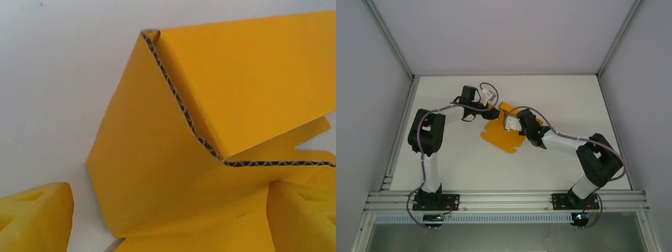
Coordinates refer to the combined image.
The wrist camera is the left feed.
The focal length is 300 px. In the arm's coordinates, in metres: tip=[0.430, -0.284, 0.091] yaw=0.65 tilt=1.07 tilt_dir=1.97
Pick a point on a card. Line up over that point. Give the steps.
Card: pixel (177, 210)
Going straight down, the gripper lands at: (165, 198)
Offset right in the image ≈ 0.010 m
Offset up in the image ≈ -0.001 m
Image right, in the arm's axes = (cos(yaw), sin(yaw)) = (cos(0.65), sin(0.65)) = (0.796, 0.605)
Image up, in the arm's axes = (-sin(yaw), cos(yaw)) = (-0.605, 0.796)
Move = offset right × image right + offset up × image up = 0.010 × (0.796, 0.605) + (-0.001) × (-0.605, 0.796) = (0.009, 0.005) m
New position = tip + move = (0.430, -0.284) + (0.009, 0.005) = (0.439, -0.279) m
Length of the move = √(0.009² + 0.005²) = 0.010 m
Already lined up (within 0.02 m)? 0.010 < 0.02, so yes
